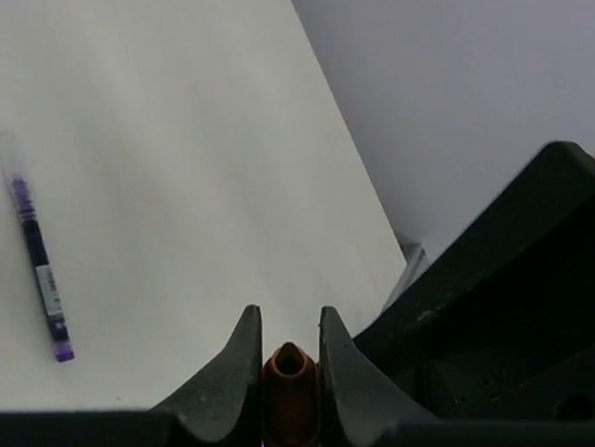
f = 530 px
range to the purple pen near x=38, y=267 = 31 centimetres
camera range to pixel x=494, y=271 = 16 centimetres
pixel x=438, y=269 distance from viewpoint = 17 centimetres
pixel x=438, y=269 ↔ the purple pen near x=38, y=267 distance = 24 centimetres
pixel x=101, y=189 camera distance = 37 centimetres
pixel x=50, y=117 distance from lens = 35 centimetres
